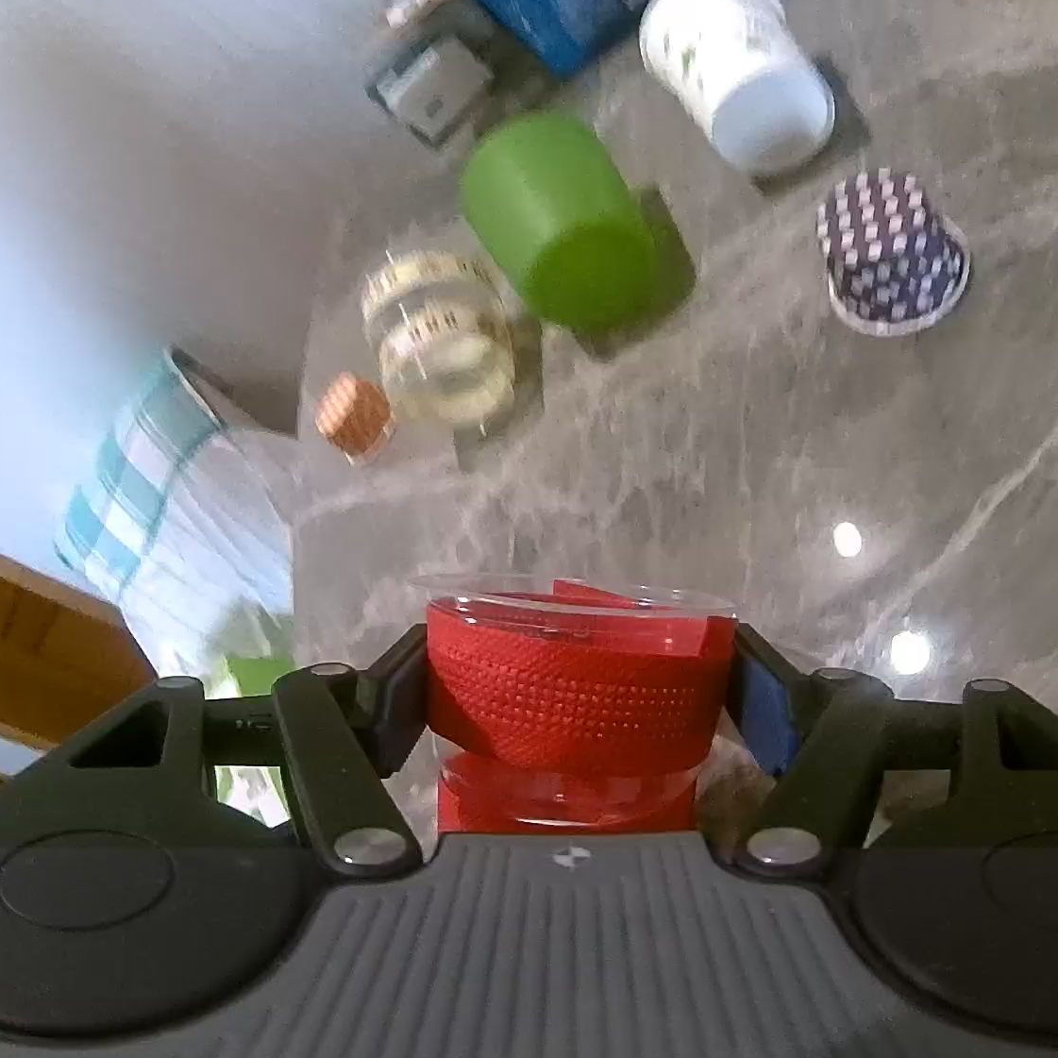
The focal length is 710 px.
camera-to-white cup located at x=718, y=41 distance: 22.5 cm
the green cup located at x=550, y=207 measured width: 5.8 cm
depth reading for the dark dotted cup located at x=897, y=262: 17.6 cm
